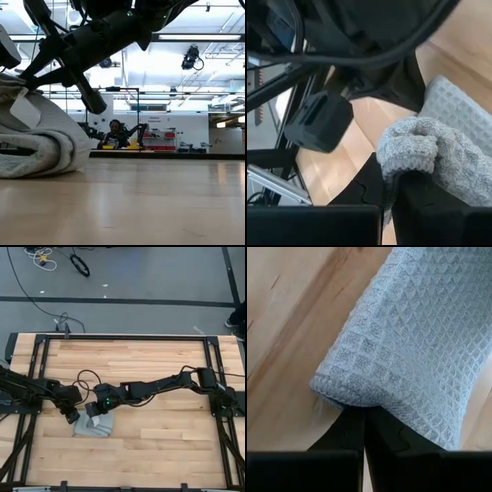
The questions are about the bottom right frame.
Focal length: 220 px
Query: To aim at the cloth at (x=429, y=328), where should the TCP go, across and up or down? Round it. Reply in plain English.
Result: The sideways and vertical offset from the gripper's axis to the cloth at (x=429, y=328) is 4 cm to the right and 4 cm up.
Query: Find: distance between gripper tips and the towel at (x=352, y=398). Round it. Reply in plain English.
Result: The gap from the gripper tips to the towel at (x=352, y=398) is around 2 cm.
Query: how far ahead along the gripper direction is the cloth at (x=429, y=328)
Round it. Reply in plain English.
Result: Looking down the gripper's axis, the fingertips are behind the cloth at (x=429, y=328) by 2 cm.
